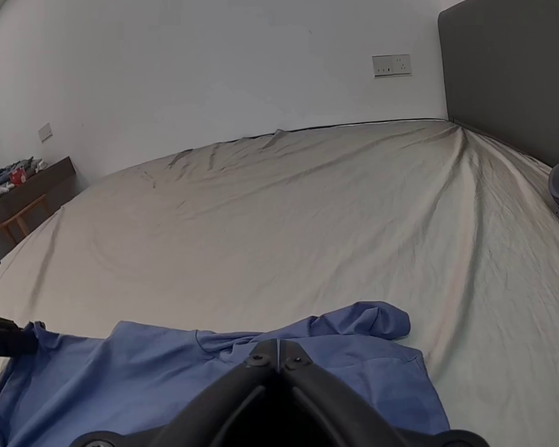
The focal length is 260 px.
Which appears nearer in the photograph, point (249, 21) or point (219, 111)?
point (249, 21)

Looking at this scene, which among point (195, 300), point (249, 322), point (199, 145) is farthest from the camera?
point (199, 145)

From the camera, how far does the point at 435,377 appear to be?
174 millimetres

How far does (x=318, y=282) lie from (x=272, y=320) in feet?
0.245

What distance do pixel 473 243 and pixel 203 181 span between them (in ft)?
2.299

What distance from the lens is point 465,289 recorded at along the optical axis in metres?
0.240

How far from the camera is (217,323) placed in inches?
11.36

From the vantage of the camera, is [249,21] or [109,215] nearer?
[109,215]

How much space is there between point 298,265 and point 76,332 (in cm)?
36.3

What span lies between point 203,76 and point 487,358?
4.450 feet

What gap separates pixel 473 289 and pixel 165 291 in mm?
410

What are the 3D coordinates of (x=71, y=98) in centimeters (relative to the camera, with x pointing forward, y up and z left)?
(118.6, 79.7, 130.4)

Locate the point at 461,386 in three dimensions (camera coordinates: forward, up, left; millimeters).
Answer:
(158, -137, -155)

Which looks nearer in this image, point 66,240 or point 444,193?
point 444,193

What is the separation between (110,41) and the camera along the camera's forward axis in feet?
3.296

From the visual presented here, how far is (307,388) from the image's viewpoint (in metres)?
0.068

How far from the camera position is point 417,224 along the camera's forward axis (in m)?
0.366

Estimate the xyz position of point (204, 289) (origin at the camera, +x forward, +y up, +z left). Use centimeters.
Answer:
(34.6, -9.0, 10.4)

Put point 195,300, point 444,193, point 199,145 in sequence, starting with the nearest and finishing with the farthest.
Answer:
1. point 195,300
2. point 444,193
3. point 199,145

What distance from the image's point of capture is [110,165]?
1406 mm

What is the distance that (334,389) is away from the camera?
66mm

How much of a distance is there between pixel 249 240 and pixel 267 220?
0.208 ft

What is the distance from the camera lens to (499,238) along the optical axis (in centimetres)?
29.0
